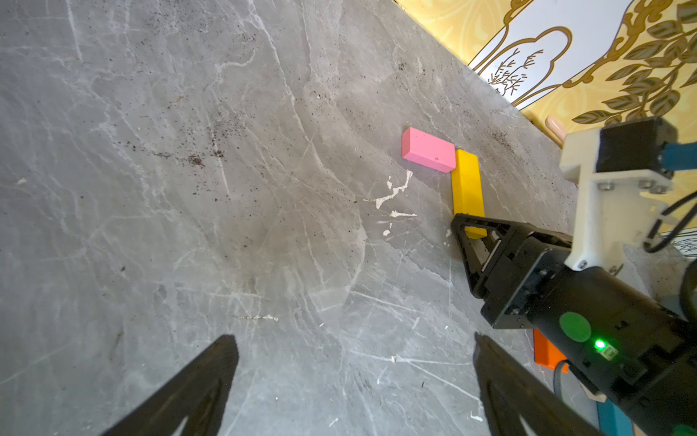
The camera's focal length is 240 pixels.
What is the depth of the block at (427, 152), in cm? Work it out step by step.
True span ≈ 3.2 cm
Opposite edges: (423, 165), (434, 136)
Span in pixels = sqrt((434 - 423)^2 + (165 - 136)^2) = 31 px
Distance from the camera = focal length * true span / span in pixels = 240 * 3.2 / 31 = 24.8 cm
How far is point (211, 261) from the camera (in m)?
0.161
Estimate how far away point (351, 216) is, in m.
0.212
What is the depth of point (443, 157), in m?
0.258
